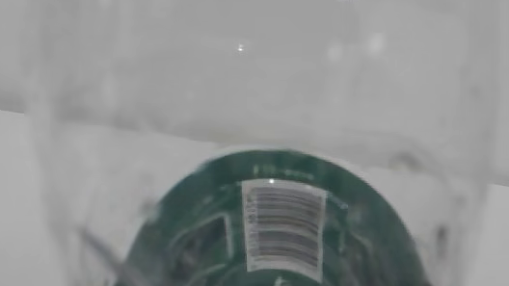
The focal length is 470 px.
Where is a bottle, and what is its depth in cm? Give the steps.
Position in the image: (263, 113)
Edges: (44, 171), (487, 171)
Size in pixels = 487 - 44 = 443 px
Actual size ≈ 34.1 cm
Distance from the camera = focal length * actual size / size in pixels = 470 * 34.1 / 443 = 36.2 cm
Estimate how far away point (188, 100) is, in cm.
40.1
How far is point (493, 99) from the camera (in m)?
0.360
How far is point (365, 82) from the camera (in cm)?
36.9
